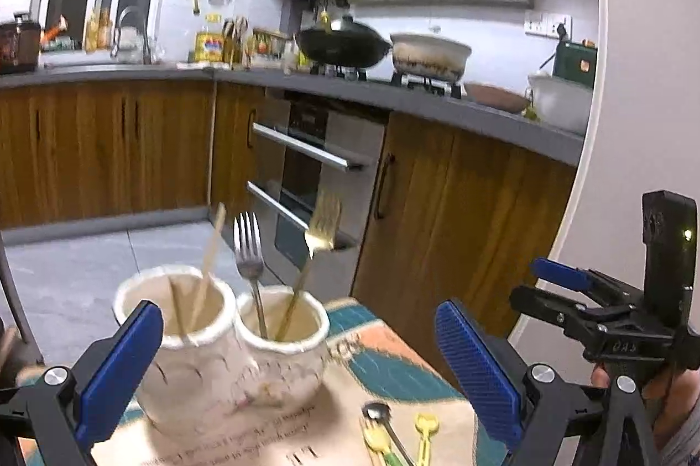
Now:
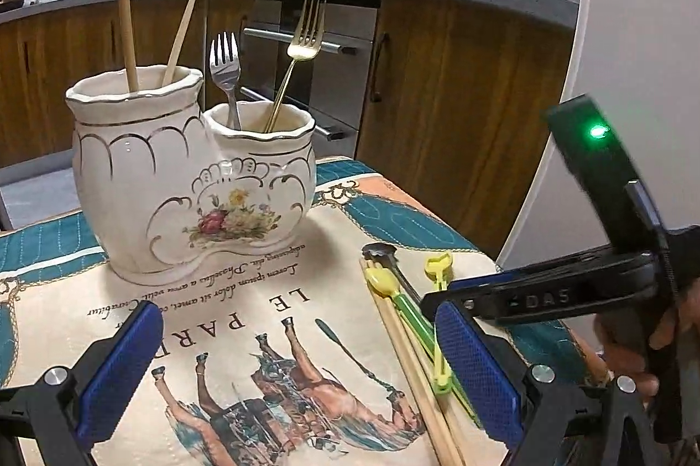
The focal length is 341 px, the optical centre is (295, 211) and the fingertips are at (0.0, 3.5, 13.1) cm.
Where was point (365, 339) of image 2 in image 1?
out of view
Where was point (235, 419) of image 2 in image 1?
out of view
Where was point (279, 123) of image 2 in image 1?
[297, 315]
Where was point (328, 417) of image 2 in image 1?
out of view
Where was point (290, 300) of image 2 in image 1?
[303, 457]
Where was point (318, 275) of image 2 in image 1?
[325, 433]
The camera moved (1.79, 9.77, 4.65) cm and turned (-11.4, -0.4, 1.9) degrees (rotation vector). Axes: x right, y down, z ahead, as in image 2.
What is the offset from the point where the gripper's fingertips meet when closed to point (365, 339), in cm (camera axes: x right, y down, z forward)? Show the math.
In image 1: out of view, so can't triangulate
Depth ≈ 20.0 cm
Right of the camera ≈ 4.4 cm
Down from the camera ≈ 8.1 cm
From the fingertips = (right, down, depth) - fingertips = (4.4, 8.1, 20.0) - (0.0, 3.5, 13.1) = (4.4, 4.6, 6.9) cm
Would closing now pinch that exact spot? no
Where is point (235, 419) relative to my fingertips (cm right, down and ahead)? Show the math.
In image 1: out of view, so can't triangulate
Depth ≈ 14.7 cm
Right of the camera ≈ -3.0 cm
Down from the camera ≈ 10.6 cm
From the fingertips = (right, down, depth) - fingertips = (-3.0, 10.6, 14.7) - (0.0, 3.5, 13.1) = (-3.0, 7.1, 1.6) cm
Would closing now pinch that exact spot? no
